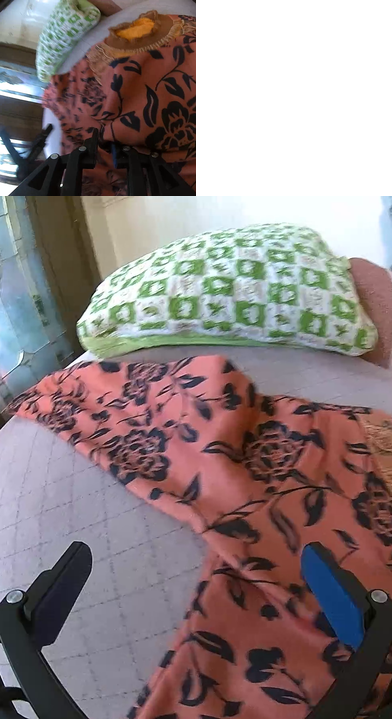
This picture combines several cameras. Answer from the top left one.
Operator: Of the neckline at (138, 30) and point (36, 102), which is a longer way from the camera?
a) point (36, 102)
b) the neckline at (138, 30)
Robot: a) point (36, 102)
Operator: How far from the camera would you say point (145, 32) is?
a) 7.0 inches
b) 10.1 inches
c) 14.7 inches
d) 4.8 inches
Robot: d) 4.8 inches
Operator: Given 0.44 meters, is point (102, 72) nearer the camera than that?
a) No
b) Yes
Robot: b) Yes
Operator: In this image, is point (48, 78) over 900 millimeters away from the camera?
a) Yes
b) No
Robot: b) No
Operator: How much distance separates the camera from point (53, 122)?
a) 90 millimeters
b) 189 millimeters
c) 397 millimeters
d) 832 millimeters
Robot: c) 397 millimeters
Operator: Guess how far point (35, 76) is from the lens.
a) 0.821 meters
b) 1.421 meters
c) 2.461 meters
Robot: a) 0.821 meters
